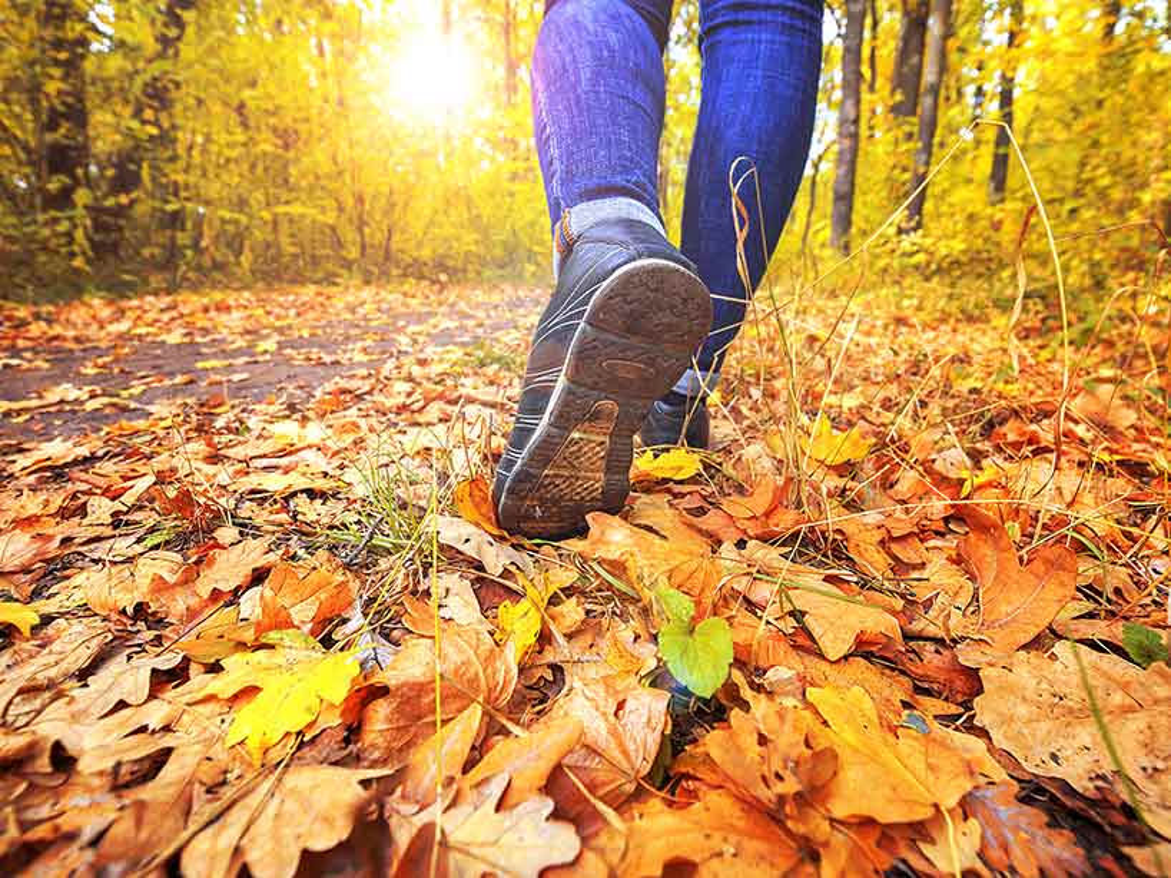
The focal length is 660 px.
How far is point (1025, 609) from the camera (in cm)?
42.6
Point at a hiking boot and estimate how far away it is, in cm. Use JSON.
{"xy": [596, 374], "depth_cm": 46.6}
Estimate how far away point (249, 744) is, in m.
0.337
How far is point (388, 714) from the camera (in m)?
0.354
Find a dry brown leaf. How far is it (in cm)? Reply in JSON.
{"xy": [418, 691], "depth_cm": 36.4}
